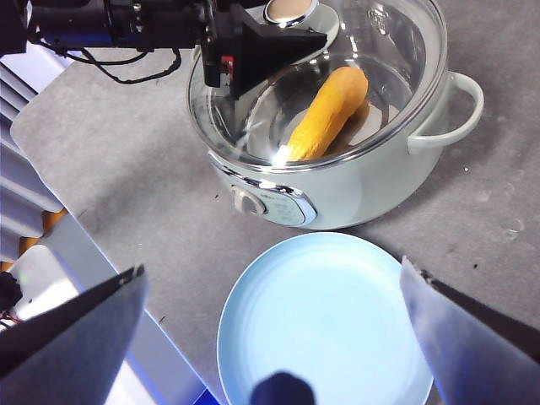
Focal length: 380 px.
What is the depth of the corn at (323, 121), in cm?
38.9
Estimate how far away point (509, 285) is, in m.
0.34
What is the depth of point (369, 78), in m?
0.44
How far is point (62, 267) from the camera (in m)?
0.53
